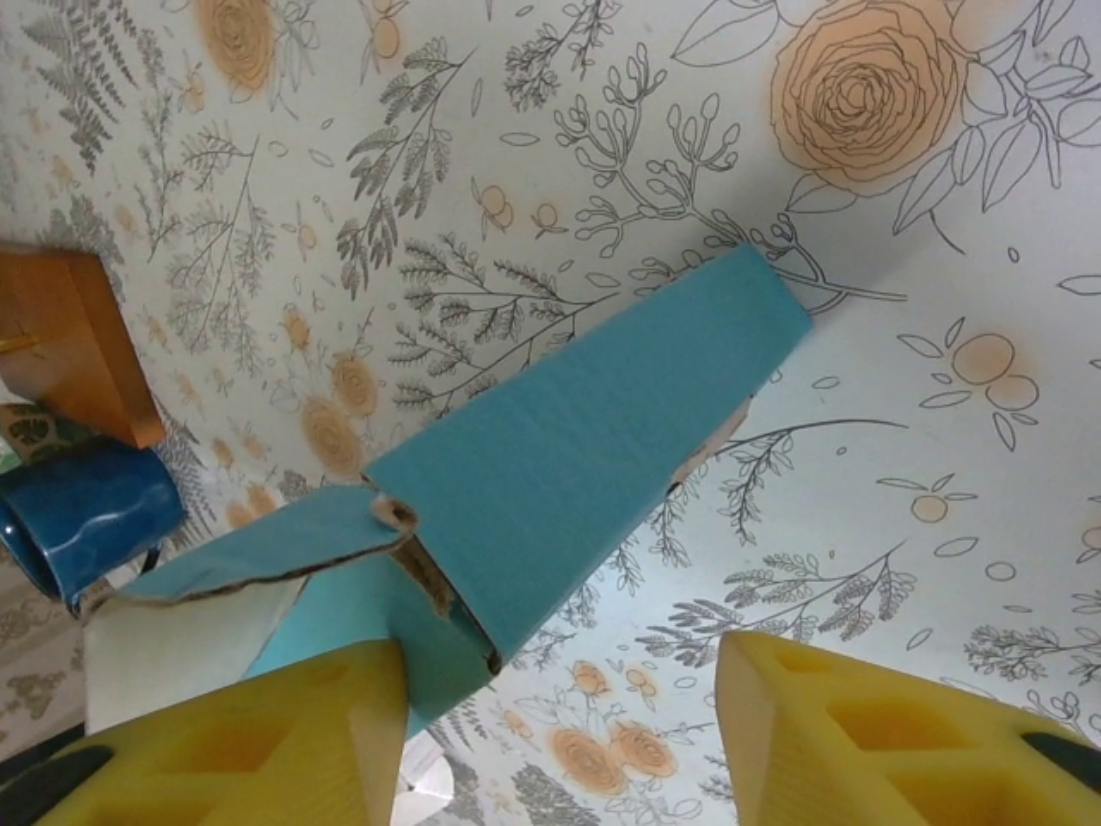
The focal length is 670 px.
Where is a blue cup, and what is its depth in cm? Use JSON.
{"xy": [85, 517], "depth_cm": 41.0}
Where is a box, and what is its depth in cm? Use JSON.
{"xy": [568, 449], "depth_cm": 10.5}
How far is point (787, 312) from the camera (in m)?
0.165
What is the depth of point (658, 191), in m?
0.179
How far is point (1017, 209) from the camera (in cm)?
13.7
